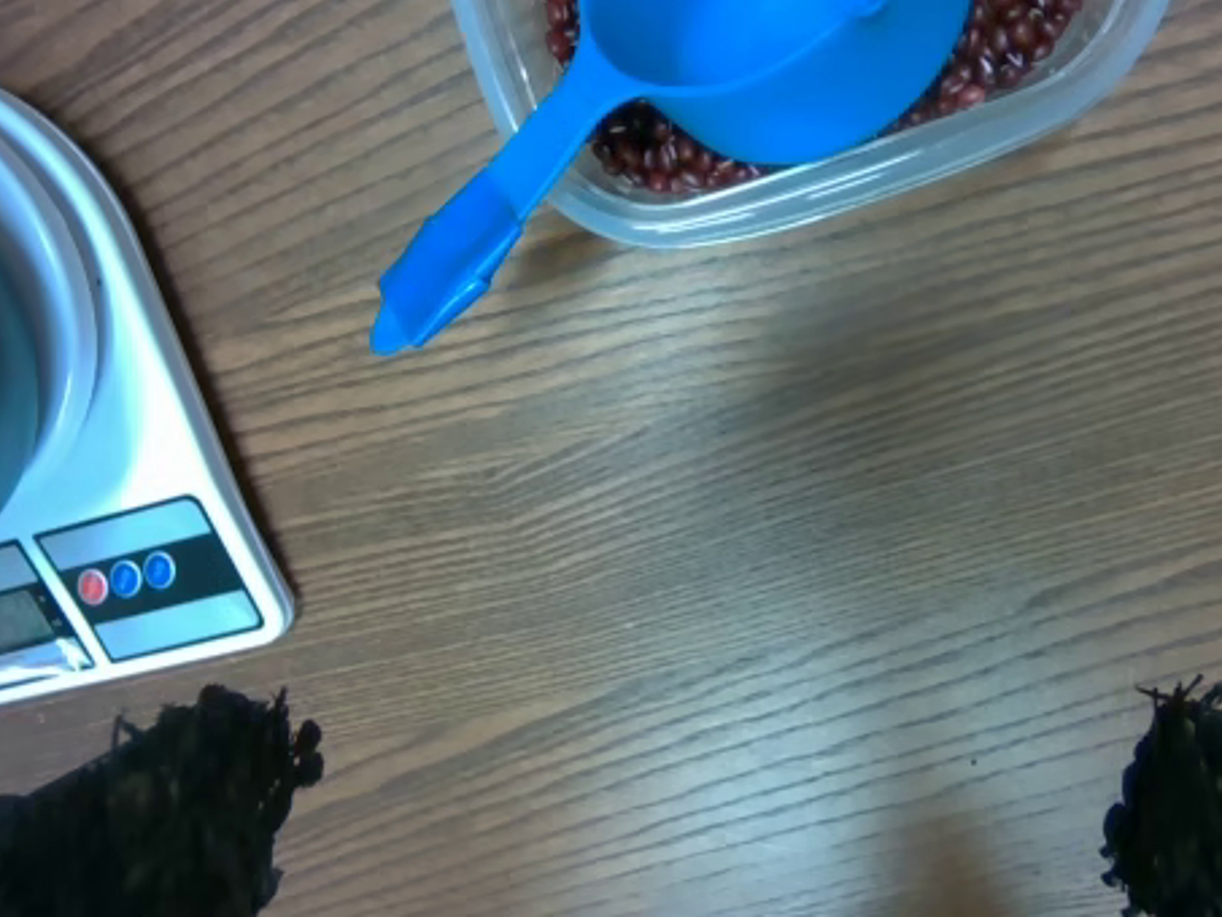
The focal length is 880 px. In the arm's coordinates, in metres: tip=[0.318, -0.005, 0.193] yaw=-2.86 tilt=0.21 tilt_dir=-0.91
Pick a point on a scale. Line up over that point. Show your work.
Scale: pixel (117, 581)
Spot straight below the gripper: (769, 391)
Gap right in the image ~ -0.231 m
Gap up in the image ~ -0.069 m
Image right, in the arm's axes = (cos(yaw), sin(yaw)) = (cos(-2.86), sin(-2.86)) = (-0.961, -0.278)
Image up, in the arm's axes = (-sin(yaw), cos(yaw)) = (0.278, -0.961)
Move = gap right * image right + gap up * image up = -0.231 * (-0.961, -0.278) + (-0.069) * (0.278, -0.961) = (0.203, 0.131) m
Target = tip + move = (0.318, -0.005) + (0.203, 0.131) = (0.521, 0.126) m
Length of the move = sqrt(0.203**2 + 0.131**2) = 0.242 m
Lined up before moving (within 0.02 m)? 0.242 >= 0.02, so no
